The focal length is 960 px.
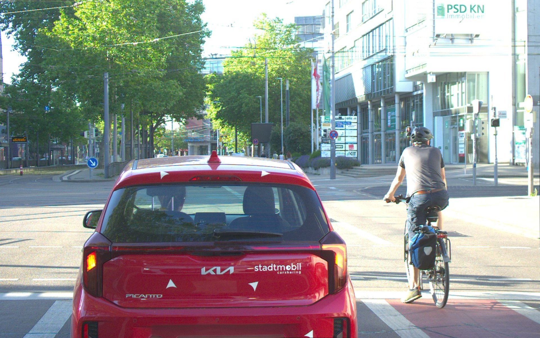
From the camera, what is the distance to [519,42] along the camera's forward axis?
209 ft

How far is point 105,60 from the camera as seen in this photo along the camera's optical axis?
65900 millimetres

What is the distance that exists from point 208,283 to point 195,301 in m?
0.13

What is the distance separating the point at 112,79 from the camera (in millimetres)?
63233

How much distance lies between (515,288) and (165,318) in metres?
7.09

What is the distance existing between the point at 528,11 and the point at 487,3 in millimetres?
3346

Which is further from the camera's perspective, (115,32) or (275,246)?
(115,32)

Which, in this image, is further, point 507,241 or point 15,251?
point 507,241

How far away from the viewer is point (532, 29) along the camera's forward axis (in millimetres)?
64075

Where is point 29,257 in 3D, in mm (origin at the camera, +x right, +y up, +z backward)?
(-3427, -1306, -13805)

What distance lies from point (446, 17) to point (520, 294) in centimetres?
5721

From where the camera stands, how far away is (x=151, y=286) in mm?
5063

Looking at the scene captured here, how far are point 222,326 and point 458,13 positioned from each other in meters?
63.4

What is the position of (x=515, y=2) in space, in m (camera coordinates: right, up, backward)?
(17.18, 11.18, -66.84)

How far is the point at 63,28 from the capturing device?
64.0m

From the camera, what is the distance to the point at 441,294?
9.70 meters

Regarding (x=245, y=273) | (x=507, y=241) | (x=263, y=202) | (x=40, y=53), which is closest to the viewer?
(x=245, y=273)

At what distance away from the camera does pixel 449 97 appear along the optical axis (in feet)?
242

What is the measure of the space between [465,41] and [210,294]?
209ft

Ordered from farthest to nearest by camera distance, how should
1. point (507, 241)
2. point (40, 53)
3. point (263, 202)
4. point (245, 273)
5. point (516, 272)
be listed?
1. point (40, 53)
2. point (507, 241)
3. point (516, 272)
4. point (263, 202)
5. point (245, 273)

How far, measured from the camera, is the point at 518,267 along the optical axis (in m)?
13.3

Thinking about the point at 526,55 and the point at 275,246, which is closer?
the point at 275,246

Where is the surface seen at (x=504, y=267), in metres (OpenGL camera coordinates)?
(3.24, -1.39, -13.23)
